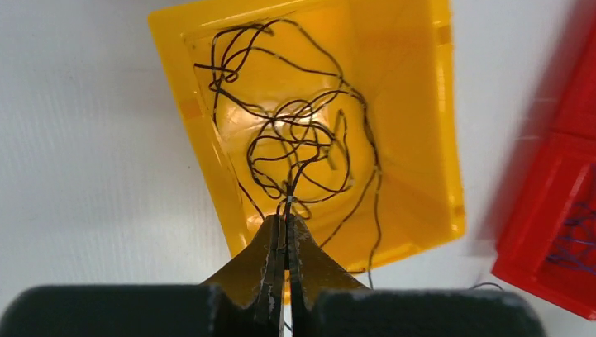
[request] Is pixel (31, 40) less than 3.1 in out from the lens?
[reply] no
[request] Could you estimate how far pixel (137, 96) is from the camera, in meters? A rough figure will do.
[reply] 0.19 m
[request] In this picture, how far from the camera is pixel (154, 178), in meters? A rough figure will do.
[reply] 0.21 m
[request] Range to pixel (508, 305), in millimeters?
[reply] 33 mm
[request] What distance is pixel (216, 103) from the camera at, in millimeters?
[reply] 205 mm
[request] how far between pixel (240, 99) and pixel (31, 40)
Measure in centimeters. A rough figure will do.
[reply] 11 cm
